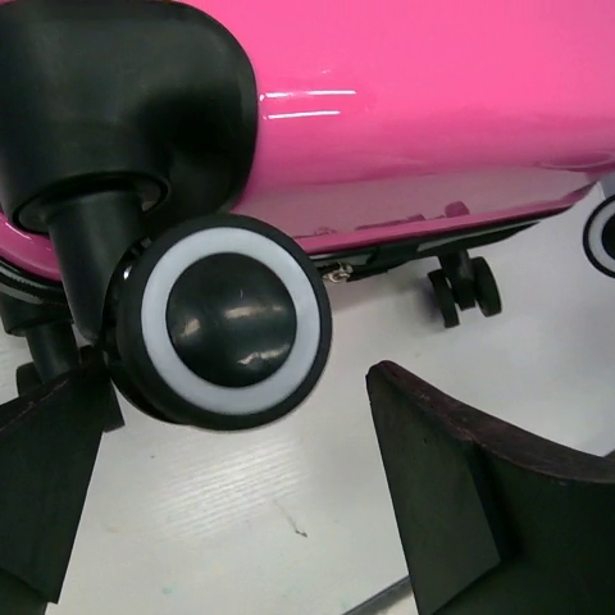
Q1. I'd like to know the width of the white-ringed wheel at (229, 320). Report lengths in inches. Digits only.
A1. 1.9

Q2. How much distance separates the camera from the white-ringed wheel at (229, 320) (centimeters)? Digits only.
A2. 10.9

